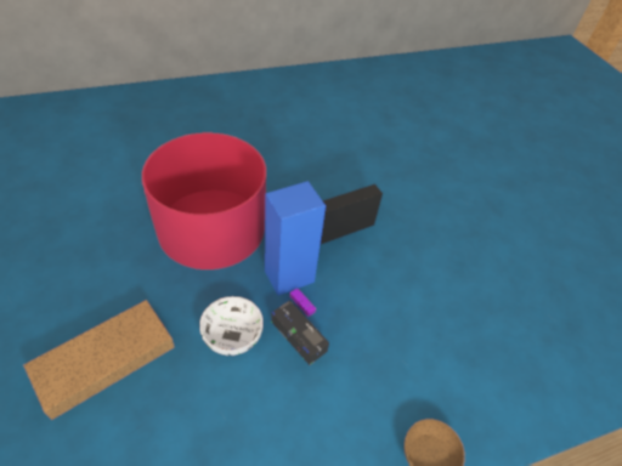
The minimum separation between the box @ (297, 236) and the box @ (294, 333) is 0.034 m.
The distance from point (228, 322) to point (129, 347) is 0.158 m.
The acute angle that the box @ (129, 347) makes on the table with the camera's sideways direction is 38 degrees.
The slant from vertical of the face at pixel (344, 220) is 0 degrees.
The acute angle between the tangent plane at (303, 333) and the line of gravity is 90 degrees.
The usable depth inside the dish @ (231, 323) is 0.032 m.
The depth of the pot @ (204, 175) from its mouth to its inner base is 0.143 m.
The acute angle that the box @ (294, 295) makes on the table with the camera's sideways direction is 51 degrees.
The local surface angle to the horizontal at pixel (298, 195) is 0 degrees.
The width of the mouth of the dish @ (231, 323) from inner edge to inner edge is 0.094 m.
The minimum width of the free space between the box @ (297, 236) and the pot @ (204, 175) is 0.045 m.
